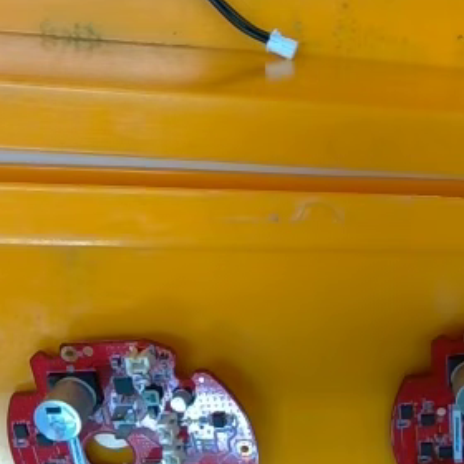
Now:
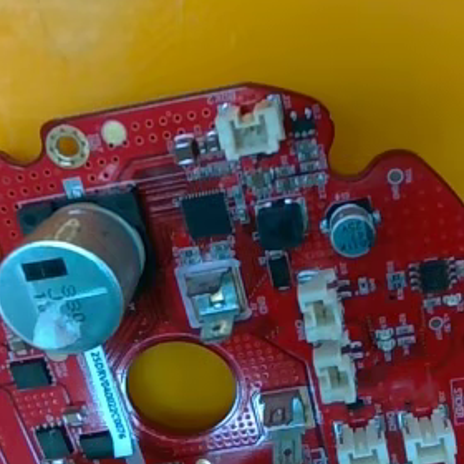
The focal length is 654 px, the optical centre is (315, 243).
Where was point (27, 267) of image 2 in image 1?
[47, 408]
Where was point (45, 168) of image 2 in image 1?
[59, 360]
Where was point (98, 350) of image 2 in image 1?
[74, 433]
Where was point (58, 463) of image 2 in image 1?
out of view
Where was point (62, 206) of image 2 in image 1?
[64, 376]
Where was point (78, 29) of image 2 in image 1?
[79, 306]
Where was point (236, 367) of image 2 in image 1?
[133, 448]
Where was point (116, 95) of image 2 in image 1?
[92, 330]
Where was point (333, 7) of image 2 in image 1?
[186, 303]
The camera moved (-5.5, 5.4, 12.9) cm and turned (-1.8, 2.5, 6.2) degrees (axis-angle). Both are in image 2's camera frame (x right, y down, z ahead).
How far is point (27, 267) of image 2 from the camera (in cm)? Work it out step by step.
In image 1: (47, 408)
Lens distortion: small
Without the rotation = (47, 408) rotated by (1.8, -2.5, -6.2) degrees = (34, 419)
Disparity in y = 419 - 267 = 152 px
Pixels from centre = 419 - 243 = 176 px
Depth = (focal length * move down - pixels from centre * move ahead) / disparity = (654 * 5.4 - 176 * 12.9) / 152 = (3531.6 - 2270.4) / 152 = 1261.2 / 152 = 8.3 cm
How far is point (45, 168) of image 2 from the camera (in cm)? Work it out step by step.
In image 1: (59, 360)
Lens distortion: small
Without the rotation = (59, 360) rotated by (1.8, -2.5, -6.2) degrees = (40, 370)
Disparity in y = 370 - 168 = 202 px
Pixels from centre = 370 - 243 = 127 px
Depth = (focal length * move down - pixels from centre * move ahead) / disparity = (654 * 5.4 - 127 * 12.9) / 202 = (3531.6 - 1638.3) / 202 = 1893.3 / 202 = 9.4 cm
